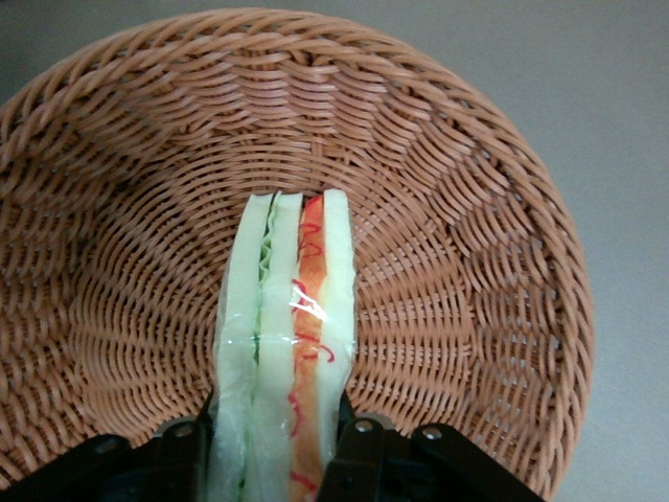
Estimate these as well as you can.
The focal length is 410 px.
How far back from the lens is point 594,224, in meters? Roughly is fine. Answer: About 0.22 m.
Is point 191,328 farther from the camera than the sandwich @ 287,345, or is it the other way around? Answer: I think point 191,328.
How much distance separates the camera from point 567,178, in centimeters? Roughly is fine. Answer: Close to 22 cm.
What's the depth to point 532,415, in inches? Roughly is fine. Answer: Maybe 7 in.
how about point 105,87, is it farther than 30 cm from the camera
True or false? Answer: false
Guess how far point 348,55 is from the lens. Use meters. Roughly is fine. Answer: Estimated at 0.16 m.
